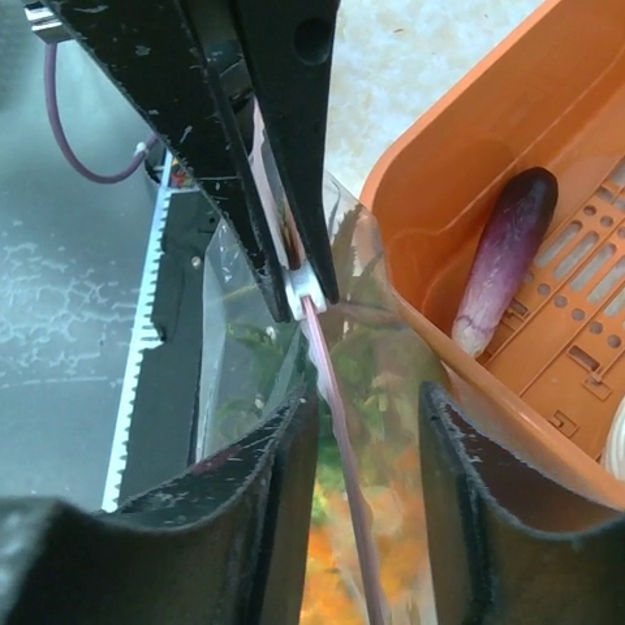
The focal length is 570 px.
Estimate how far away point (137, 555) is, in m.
0.040
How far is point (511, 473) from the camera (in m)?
0.089
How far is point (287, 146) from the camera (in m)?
0.121
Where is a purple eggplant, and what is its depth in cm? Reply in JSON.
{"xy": [514, 231], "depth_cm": 40.2}
